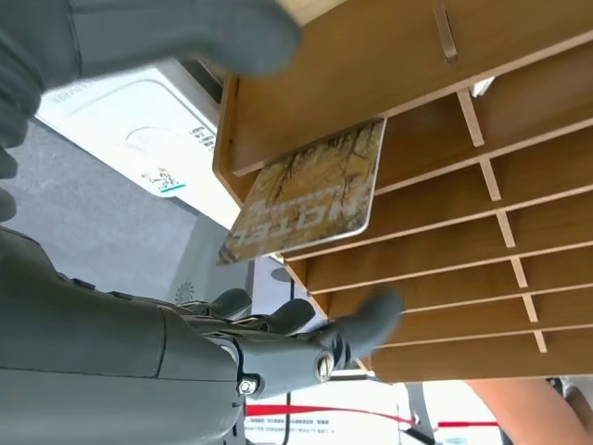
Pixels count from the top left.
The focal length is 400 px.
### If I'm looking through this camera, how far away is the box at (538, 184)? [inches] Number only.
5.9

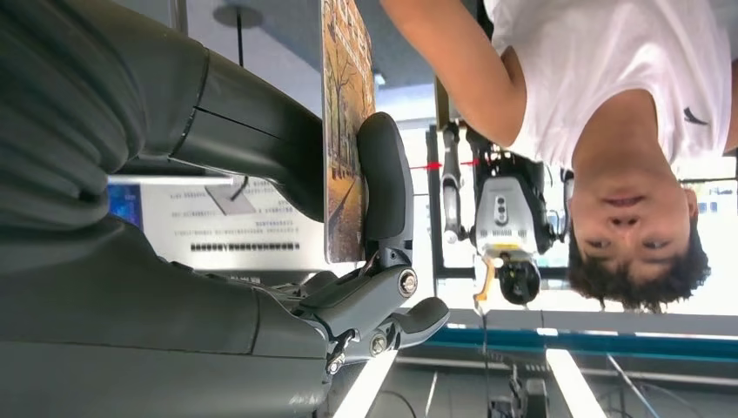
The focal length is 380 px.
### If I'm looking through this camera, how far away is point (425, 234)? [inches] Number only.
225.5

